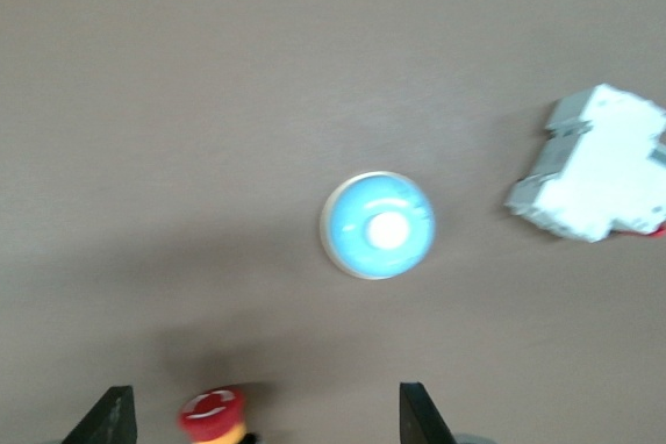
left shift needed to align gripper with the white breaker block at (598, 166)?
no
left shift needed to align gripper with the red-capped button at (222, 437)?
yes
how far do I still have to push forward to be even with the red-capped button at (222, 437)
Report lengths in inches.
3.3 in
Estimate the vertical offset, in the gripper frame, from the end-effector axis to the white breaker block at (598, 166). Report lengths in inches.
3.3 in up
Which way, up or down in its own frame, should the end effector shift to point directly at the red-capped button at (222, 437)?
down
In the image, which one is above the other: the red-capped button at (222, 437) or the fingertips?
the fingertips
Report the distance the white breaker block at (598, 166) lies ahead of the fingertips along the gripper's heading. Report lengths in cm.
8.6 cm
